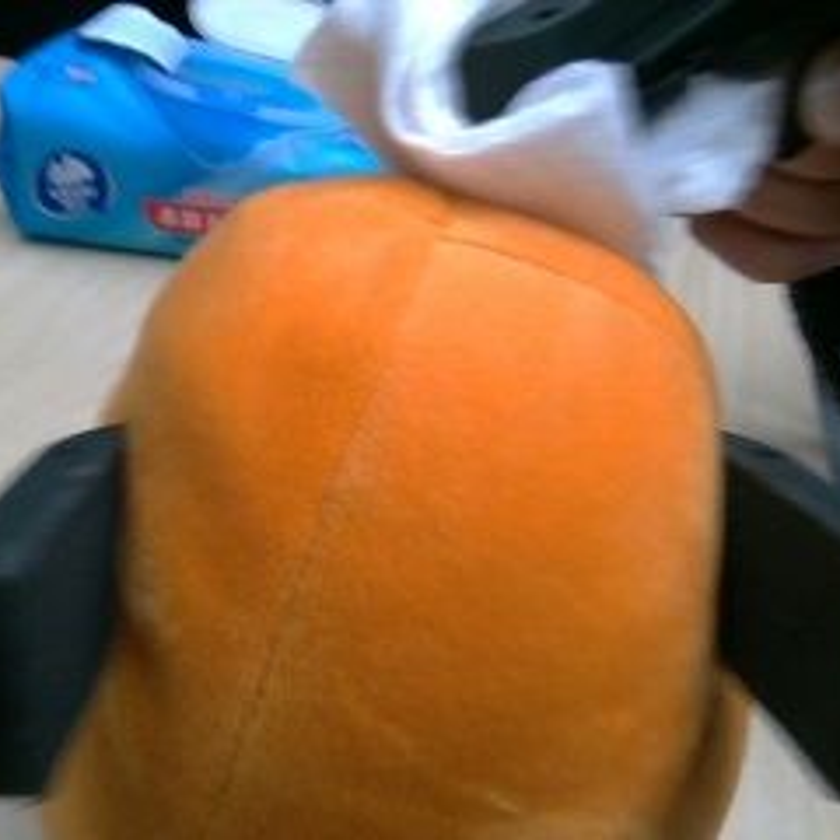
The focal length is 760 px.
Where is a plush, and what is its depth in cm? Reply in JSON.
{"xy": [411, 666], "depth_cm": 7.2}
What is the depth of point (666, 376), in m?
0.082
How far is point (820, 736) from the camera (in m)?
0.074
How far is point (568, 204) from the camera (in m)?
0.098
